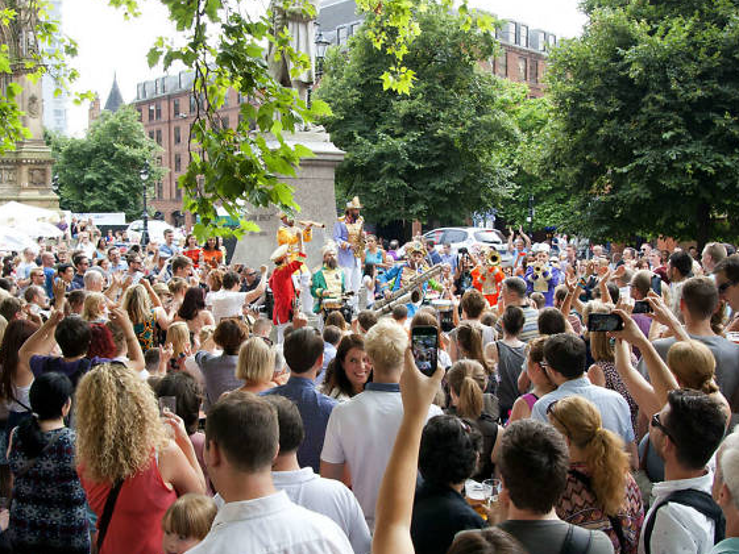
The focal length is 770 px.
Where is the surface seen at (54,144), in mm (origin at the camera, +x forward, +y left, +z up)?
(67810, 27886, 11762)

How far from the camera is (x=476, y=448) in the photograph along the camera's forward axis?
10.4ft

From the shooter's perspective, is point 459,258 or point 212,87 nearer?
point 212,87

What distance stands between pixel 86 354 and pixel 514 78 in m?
70.7

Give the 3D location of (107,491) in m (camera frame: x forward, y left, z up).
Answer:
(3.50, 1.22, -1.00)

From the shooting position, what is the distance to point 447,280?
15.5 m

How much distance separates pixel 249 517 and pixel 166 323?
5.90m

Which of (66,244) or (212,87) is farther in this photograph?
(66,244)

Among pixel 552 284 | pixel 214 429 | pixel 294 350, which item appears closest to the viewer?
pixel 214 429

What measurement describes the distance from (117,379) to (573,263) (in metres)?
16.2

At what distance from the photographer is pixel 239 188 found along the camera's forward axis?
4.85 metres

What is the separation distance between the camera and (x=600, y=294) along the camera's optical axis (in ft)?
31.3

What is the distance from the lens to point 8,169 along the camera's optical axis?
39.8 metres

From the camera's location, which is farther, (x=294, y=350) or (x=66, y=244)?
(x=66, y=244)

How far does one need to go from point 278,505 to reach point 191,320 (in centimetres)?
563

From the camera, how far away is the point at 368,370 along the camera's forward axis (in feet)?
16.5

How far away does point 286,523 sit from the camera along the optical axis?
245 centimetres

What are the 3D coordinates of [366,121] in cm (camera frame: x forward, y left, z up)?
(3917, 14, 785)

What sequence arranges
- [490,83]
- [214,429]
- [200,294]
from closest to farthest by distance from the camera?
[214,429] → [200,294] → [490,83]

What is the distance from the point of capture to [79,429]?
11.4 feet

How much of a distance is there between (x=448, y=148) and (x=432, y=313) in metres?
33.4

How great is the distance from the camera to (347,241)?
581 inches

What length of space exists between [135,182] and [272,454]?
66.6 meters
